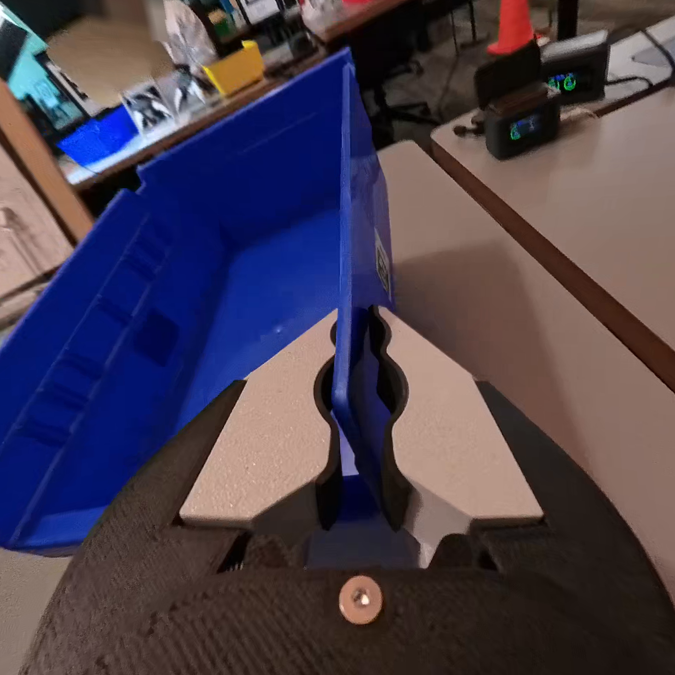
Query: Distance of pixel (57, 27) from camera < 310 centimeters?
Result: yep
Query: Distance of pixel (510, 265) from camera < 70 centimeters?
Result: yep
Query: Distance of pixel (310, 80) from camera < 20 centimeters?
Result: nope
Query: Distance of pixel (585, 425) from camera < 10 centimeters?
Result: nope
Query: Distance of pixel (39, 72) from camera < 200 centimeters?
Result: nope
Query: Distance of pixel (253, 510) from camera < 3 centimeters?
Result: nope
